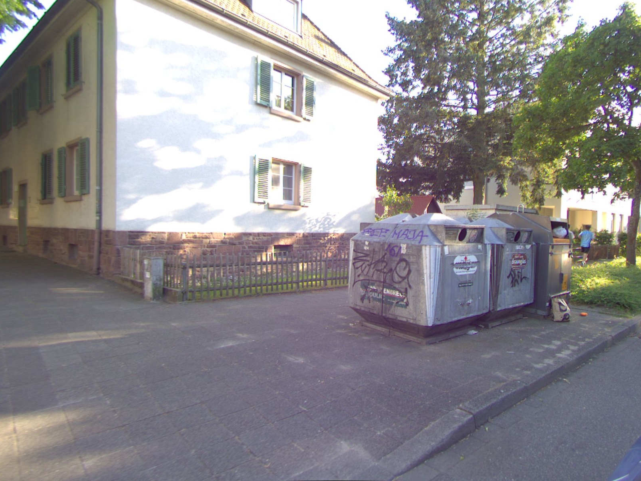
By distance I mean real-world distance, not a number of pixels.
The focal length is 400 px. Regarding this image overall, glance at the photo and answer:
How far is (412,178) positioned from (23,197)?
928 inches

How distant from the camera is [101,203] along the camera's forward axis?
9.63 meters

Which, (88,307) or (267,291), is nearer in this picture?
(88,307)

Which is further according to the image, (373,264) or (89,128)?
(89,128)

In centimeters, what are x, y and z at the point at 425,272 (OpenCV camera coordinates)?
(129, 38, 483)

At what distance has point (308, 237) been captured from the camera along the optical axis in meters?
13.4

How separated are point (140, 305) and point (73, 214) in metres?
5.95

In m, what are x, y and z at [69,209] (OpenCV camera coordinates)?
(-6.91, -0.82, 11.28)

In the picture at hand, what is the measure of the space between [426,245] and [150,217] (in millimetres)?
7186

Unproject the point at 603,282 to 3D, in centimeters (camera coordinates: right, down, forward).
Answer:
(615, 89, 840)

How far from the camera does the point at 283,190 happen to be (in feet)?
46.2

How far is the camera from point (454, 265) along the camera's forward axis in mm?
4992

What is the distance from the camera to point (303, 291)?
854 centimetres

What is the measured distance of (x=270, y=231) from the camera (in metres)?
12.2

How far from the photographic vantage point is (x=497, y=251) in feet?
18.8

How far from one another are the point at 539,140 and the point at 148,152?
46.7 ft

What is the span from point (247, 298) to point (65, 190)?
7418 mm

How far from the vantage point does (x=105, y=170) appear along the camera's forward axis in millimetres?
9447

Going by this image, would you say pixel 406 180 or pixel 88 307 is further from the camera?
pixel 406 180

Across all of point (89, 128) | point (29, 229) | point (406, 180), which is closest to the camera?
point (89, 128)

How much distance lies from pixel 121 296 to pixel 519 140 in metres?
12.7

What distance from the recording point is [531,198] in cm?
2664

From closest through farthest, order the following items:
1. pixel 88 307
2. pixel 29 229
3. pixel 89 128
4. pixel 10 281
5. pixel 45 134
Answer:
pixel 88 307 → pixel 10 281 → pixel 89 128 → pixel 45 134 → pixel 29 229
